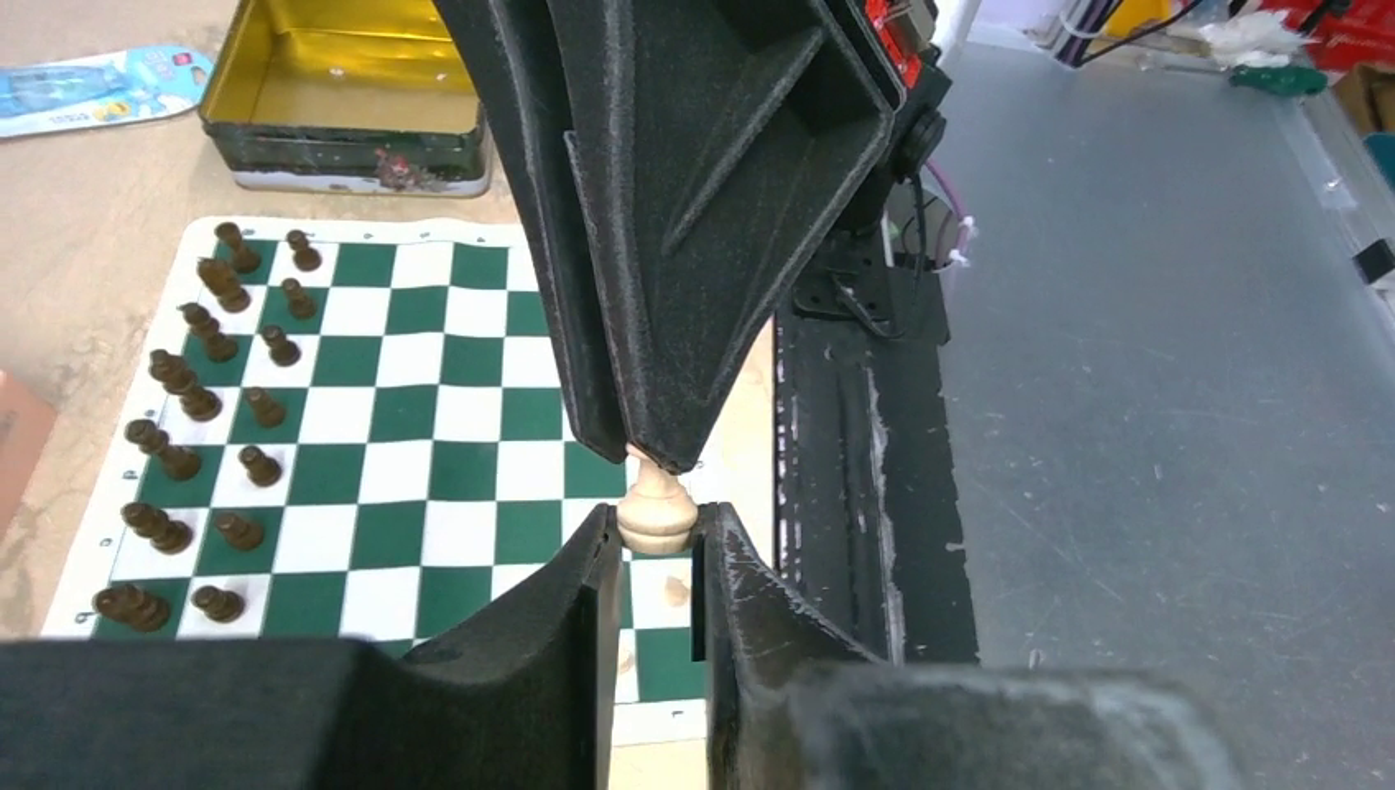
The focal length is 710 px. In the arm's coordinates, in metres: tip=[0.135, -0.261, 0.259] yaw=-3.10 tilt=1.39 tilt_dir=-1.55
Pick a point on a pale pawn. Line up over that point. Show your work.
Pale pawn: pixel (655, 511)
Spot straight below the gripper: (671, 521)
Gap right in the image: about -0.004 m
Gap up in the image: about -0.007 m
Image right, in the arm's axes = (cos(yaw), sin(yaw)) = (cos(-3.10), sin(-3.10)) = (-0.999, -0.042)
Image up, in the arm's axes = (-sin(yaw), cos(yaw)) = (0.042, -0.999)
Move = gap right * image right + gap up * image up = -0.004 * (-0.999, -0.042) + (-0.007) * (0.042, -0.999) = (0.004, 0.007) m
Target = tip + move = (0.135, -0.261) + (0.004, 0.007) = (0.139, -0.254) m
Distance to move = sqrt(0.004^2 + 0.007^2) = 0.008 m
Lined up before the move (within 0.02 m)? 0.008 < 0.02, so yes
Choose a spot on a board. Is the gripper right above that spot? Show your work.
Board: pixel (438, 486)
Spot straight below the gripper: (671, 521)
Gap right in the image: about -0.116 m
Gap up in the image: about 0.110 m
Image right, in the arm's axes = (cos(yaw), sin(yaw)) = (cos(-3.10), sin(-3.10)) = (-0.999, -0.042)
Image up, in the arm's axes = (-sin(yaw), cos(yaw)) = (0.042, -0.999)
Move = gap right * image right + gap up * image up = -0.116 * (-0.999, -0.042) + 0.110 * (0.042, -0.999) = (0.121, -0.105) m
Target = tip + move = (0.135, -0.261) + (0.121, -0.105) = (0.256, -0.366) m
Distance to move = sqrt(0.121^2 + (-0.105)^2) = 0.160 m
Lined up (within 0.02 m)? 0.160 >= 0.02, so no
